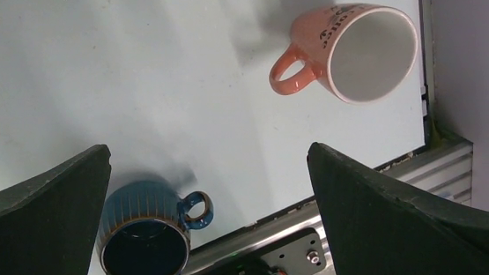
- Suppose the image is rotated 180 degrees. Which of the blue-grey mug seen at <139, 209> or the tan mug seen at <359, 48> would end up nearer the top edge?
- The blue-grey mug.
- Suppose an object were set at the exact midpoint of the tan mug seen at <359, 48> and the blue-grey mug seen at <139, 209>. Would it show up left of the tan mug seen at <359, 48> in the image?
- Yes.
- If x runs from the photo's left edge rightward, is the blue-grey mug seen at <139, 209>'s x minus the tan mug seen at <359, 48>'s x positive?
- No.
